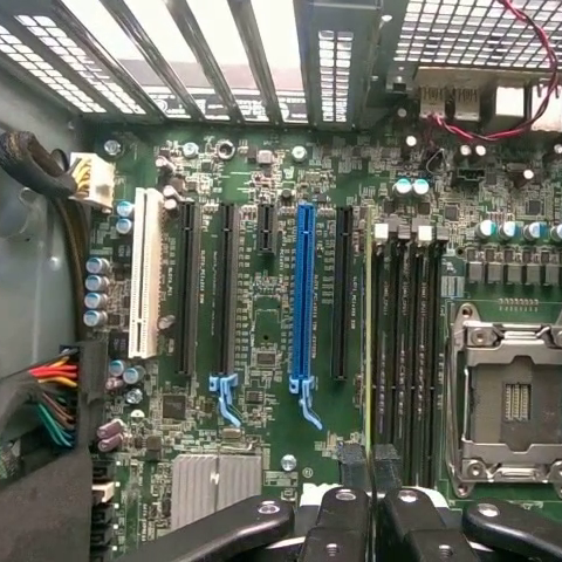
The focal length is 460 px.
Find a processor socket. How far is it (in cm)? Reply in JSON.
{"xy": [521, 398], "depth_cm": 25.0}
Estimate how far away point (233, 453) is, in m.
0.246
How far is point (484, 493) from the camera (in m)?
0.249
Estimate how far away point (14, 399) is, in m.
0.182
